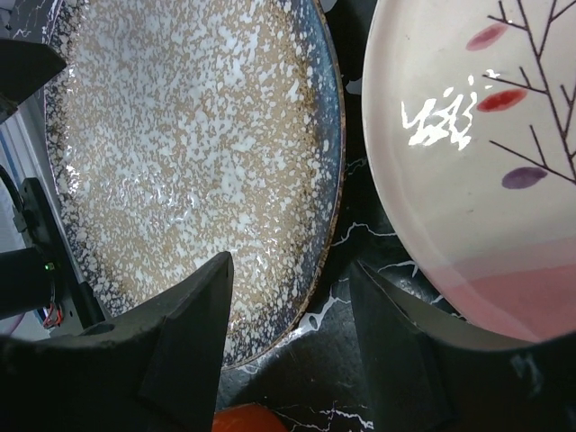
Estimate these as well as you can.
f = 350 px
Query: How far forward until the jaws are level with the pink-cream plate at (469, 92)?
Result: 32 millimeters
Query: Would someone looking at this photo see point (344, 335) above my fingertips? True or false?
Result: False
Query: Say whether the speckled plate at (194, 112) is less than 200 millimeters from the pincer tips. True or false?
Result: True
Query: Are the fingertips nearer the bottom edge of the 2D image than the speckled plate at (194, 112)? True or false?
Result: True
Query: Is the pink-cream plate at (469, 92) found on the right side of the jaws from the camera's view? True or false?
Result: True
